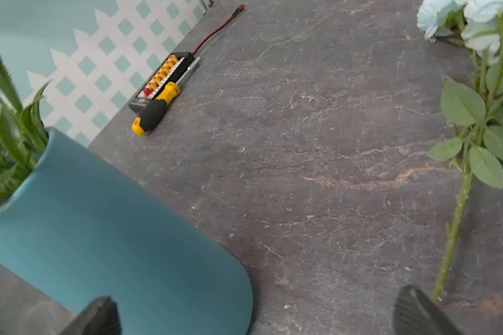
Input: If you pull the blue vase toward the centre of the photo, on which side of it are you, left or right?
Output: right
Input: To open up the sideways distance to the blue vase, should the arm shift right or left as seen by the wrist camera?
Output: right
